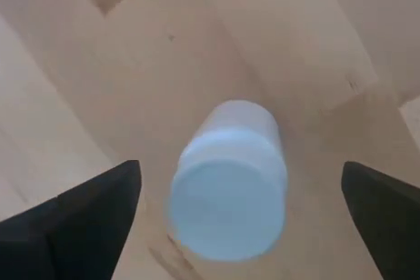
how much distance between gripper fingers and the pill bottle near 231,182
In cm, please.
2.5 cm

